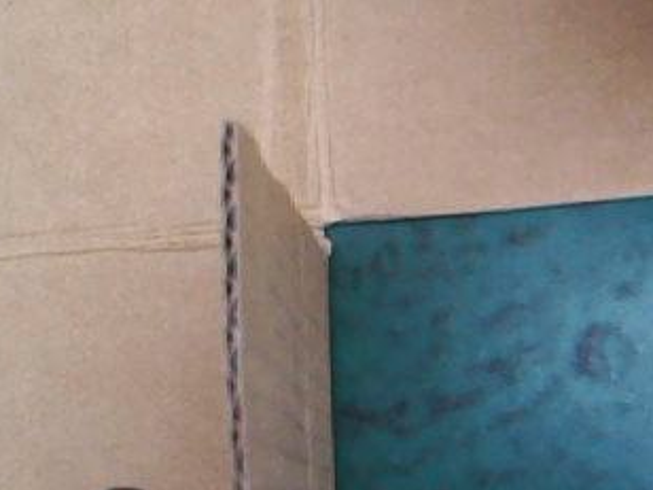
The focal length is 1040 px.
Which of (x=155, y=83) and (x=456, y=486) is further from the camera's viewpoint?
(x=155, y=83)

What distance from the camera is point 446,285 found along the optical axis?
0.176 metres

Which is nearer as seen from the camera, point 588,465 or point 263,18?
point 588,465

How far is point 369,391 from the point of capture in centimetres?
17.5

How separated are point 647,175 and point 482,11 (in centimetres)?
4.1

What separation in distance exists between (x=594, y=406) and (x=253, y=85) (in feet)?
0.269

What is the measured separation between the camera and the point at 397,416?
0.173 metres

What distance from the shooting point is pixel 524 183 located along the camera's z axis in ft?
0.575

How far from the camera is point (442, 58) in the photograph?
183 mm

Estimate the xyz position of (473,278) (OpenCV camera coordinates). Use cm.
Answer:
(2.5, 0.6, 17.5)

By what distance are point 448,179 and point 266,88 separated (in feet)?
0.123

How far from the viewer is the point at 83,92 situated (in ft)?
0.649

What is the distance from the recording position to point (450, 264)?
17.6 centimetres

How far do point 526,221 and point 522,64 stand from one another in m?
0.027

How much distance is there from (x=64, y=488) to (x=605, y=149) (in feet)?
0.357

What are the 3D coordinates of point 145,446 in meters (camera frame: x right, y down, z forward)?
(-0.031, 0.035, 0.181)

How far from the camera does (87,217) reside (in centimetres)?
19.3

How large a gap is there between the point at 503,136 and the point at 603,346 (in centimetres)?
3.9

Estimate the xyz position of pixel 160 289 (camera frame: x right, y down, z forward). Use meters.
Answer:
(-0.029, 0.008, 0.187)

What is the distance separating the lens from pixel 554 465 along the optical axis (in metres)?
0.166
